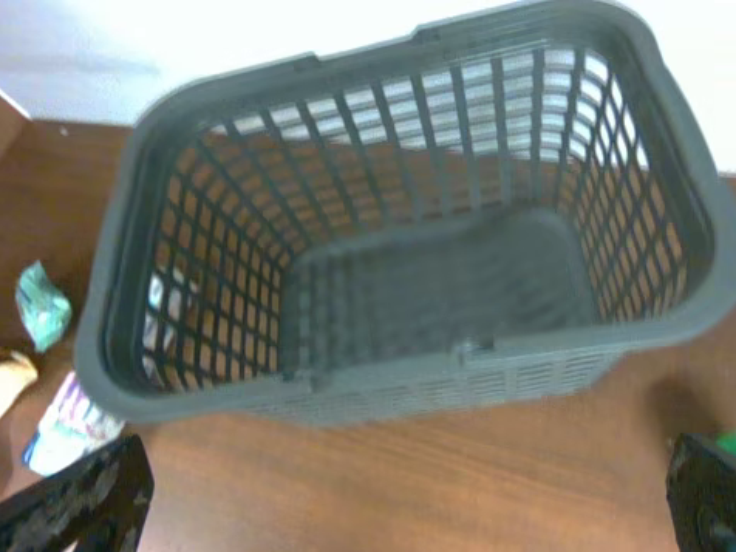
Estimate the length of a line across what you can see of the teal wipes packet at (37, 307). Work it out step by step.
Physical span ≈ 6.5 cm
Edge pixels: (21, 315), (63, 295)
Span in the image = √((63 − 21)² + (315 − 295)²) = 47 px
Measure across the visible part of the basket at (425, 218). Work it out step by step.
Physical span ≈ 43.1 cm
Edge pixels: (87, 302), (710, 160)
Span in the image = √((710 − 87)² + (302 − 160)²) = 639 px
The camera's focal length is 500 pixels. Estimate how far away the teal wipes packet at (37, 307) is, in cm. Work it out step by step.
Depth = focal length × physical span ÷ span in the image = 500 × 6.5 ÷ 47 = 69.1 cm
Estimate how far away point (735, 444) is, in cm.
41.0
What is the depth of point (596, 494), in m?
0.488
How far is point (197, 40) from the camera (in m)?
0.659
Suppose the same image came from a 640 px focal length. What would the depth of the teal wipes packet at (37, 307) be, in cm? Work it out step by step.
Depth = focal length × physical span ÷ span in the image = 640 × 6.5 ÷ 47 = 88.5 cm
